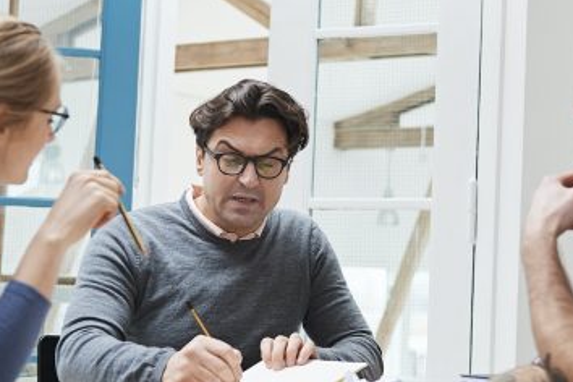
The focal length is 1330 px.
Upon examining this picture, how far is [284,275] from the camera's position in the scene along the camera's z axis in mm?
2785

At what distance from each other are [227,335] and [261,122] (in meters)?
0.45

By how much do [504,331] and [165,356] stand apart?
5.64 feet

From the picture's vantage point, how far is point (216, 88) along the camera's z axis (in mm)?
9409

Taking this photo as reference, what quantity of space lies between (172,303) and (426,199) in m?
1.47

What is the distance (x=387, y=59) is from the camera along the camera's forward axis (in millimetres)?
4122

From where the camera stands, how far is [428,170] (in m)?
4.01

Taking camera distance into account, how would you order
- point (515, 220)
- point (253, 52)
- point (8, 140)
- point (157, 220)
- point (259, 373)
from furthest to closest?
point (253, 52), point (515, 220), point (157, 220), point (259, 373), point (8, 140)

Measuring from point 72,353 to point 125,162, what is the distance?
227 cm

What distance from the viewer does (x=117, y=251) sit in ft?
8.72

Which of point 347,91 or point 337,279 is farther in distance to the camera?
point 347,91

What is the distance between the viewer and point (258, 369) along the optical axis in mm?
2311

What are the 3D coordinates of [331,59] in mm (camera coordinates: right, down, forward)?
(142, -421, 4244)

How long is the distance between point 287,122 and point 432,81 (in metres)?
1.34

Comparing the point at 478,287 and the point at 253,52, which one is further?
the point at 253,52

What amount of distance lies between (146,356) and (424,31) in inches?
79.0

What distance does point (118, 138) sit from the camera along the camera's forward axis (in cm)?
464

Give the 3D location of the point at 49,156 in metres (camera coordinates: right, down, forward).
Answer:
(-0.82, -0.12, 4.64)

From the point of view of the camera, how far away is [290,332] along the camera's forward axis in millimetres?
2752

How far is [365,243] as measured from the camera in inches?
162

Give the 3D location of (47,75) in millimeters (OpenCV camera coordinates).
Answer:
(-339, -165, 1914)

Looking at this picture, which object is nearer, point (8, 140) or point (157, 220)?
point (8, 140)

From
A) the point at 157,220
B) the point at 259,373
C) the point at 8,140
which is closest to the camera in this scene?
the point at 8,140
